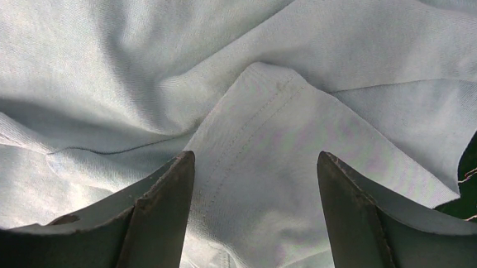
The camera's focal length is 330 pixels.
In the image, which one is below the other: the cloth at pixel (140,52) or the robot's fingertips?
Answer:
the robot's fingertips
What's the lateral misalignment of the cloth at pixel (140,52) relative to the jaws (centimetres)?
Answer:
left: 5.3 cm
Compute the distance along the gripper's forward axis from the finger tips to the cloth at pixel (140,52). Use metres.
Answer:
about 0.040 m
